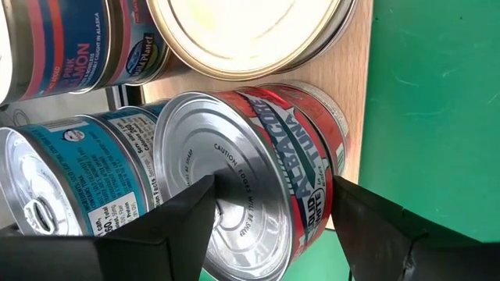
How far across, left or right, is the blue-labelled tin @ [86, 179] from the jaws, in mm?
84 millimeters left

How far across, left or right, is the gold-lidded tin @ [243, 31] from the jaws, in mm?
13 millimeters left

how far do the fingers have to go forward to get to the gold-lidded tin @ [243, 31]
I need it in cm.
about 0.6 centimeters

